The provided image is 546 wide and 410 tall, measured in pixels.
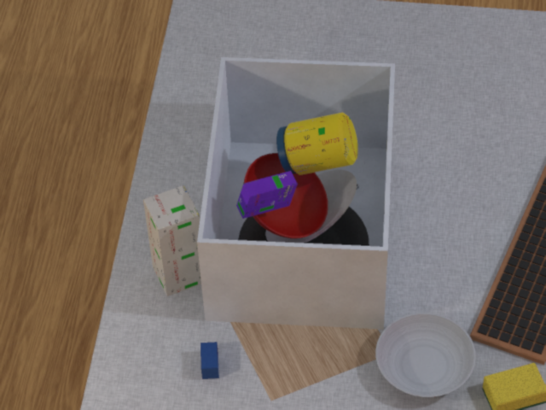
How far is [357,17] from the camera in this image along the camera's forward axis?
3.137 m

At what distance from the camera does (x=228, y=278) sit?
2.604m

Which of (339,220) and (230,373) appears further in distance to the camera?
(339,220)

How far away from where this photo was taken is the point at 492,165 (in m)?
2.898

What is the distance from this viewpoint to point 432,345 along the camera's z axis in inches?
104.61

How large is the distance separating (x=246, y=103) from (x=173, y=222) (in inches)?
13.86

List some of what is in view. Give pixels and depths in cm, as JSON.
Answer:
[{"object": "box", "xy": [266, 194], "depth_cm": 261.5}, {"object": "bowl", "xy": [426, 354], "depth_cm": 264.6}]

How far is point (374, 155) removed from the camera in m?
2.916

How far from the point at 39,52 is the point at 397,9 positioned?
4.250ft

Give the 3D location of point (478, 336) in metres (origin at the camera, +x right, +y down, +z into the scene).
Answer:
(0.339, 0.216, 2.655)

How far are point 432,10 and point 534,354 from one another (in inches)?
32.09

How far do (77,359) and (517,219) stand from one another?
46.09 inches

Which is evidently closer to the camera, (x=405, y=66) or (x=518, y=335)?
(x=518, y=335)

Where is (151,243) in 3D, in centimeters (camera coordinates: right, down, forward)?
(-20.5, 6.5, 270.4)

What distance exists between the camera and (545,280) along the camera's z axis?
2717mm

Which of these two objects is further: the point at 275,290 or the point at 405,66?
the point at 405,66

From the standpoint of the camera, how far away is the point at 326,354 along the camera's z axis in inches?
104.61

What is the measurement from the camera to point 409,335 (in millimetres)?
2660
